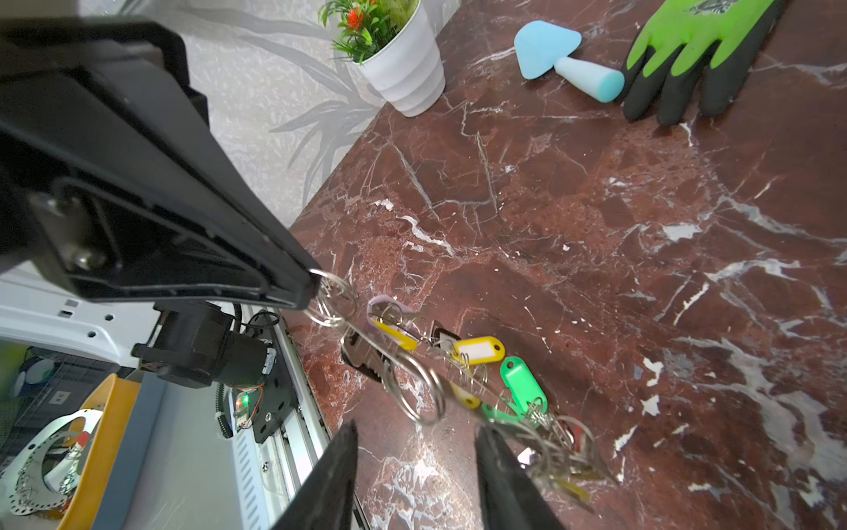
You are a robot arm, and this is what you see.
[request] Which side edge of the image does the green-and-black work glove at (x=695, y=30) manage to be nearer to than the yellow tag at (x=483, y=348), right or left?
A) left
B) right
[reply] B) right
[request] If a robot told to pick up whichever of the green-and-black work glove at (x=695, y=30) or the yellow tag at (x=483, y=348) is on the right grabbed the wrong one, which did it grab?
A) the green-and-black work glove
B) the yellow tag
[reply] B) the yellow tag
[request] Rotating the picture 90 degrees counterclockwise, which would sit farther right, the green-and-black work glove at (x=695, y=30) or the yellow tag at (x=483, y=348)?
A) the green-and-black work glove
B) the yellow tag
[reply] B) the yellow tag
